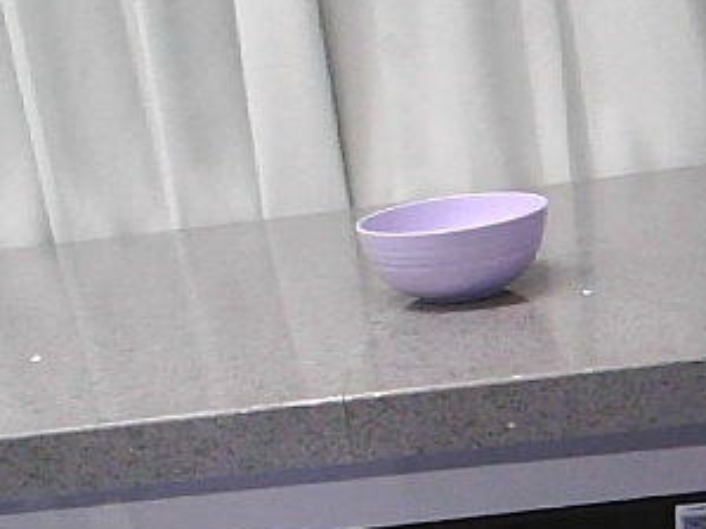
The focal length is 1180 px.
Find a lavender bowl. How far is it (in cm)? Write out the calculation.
Pixel: (452, 249)
Edges: (370, 259), (541, 238)
Apparent size = √((541 − 370)² + (259 − 238)²) = 172 px
Physical size ≈ 11.5 cm
Depth = focal length × physical size ÷ apparent size = 1180 × 11.5 ÷ 172 = 78.9 cm
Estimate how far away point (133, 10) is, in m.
1.209
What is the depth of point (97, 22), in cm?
121.7
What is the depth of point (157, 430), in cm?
66.0
